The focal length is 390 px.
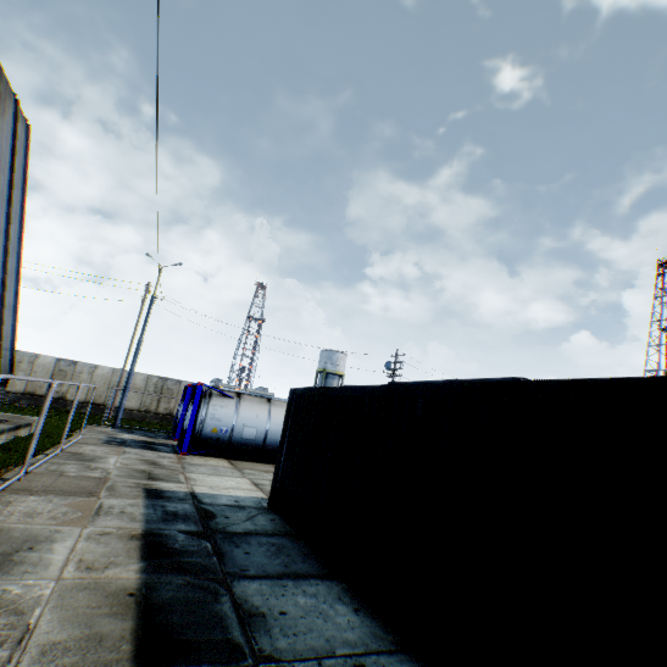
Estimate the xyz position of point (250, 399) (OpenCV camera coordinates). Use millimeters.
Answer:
(-3800, 3029, 17981)

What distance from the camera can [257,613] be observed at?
4578 millimetres

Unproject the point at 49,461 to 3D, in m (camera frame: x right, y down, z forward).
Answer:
(-7.79, 3.52, 10.89)

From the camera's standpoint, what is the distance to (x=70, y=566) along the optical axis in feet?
16.5

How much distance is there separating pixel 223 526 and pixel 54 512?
9.46 feet

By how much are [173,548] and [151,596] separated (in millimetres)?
1642

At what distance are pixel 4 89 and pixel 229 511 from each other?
49.1 ft

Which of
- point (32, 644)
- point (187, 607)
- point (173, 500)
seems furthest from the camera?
point (173, 500)

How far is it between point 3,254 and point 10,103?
516 centimetres

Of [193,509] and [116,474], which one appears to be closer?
[193,509]

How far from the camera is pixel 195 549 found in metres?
6.25

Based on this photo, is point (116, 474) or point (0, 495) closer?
point (0, 495)

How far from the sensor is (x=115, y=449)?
48.7 ft

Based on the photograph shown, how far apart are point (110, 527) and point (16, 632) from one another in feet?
10.4

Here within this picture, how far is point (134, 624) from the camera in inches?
157

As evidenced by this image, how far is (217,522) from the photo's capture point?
7844 mm

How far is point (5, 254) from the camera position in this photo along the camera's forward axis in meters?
13.2

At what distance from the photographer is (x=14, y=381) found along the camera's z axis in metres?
27.7

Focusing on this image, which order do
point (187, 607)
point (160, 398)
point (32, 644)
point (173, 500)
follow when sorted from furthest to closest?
point (160, 398) > point (173, 500) > point (187, 607) > point (32, 644)

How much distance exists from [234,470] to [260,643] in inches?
439

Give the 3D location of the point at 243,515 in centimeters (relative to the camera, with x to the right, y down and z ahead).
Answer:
(-199, 401, 867)

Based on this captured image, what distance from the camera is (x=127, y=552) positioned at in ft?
18.7

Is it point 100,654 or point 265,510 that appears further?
point 265,510
